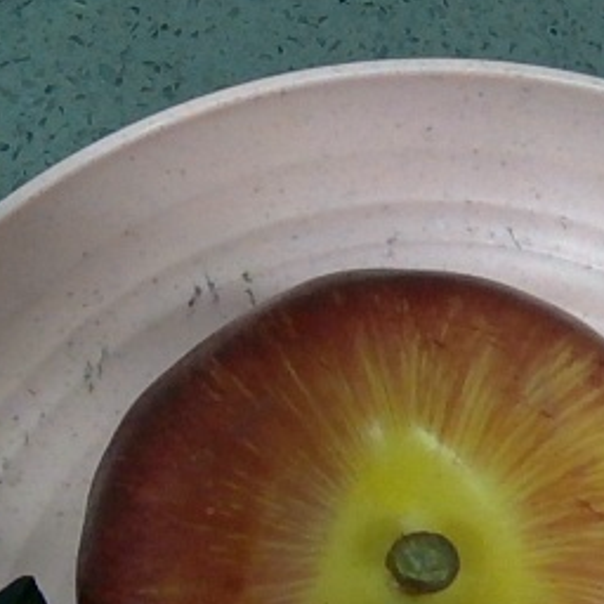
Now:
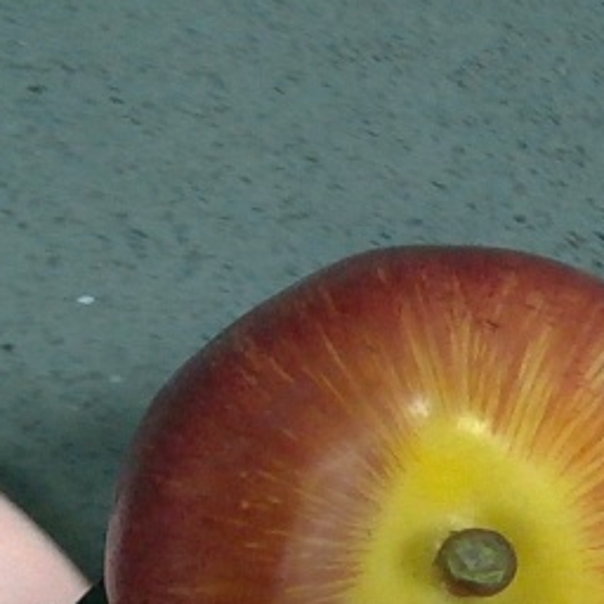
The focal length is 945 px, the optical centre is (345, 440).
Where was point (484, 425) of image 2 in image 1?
moved
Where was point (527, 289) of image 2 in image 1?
moved
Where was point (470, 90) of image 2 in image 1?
out of view
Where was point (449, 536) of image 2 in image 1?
moved
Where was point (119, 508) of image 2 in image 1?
on the gripper
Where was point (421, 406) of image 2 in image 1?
moved
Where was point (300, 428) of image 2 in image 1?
moved
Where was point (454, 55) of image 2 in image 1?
out of view
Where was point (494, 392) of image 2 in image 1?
moved
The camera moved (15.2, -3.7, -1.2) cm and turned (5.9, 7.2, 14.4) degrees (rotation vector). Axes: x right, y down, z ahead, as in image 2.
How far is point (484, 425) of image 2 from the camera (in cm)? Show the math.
Match in image 1: it moved, so can't triangulate
Depth: about 8.4 cm
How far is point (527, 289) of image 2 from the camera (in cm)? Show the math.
Match in image 1: it moved, so can't triangulate
Depth: about 9.0 cm
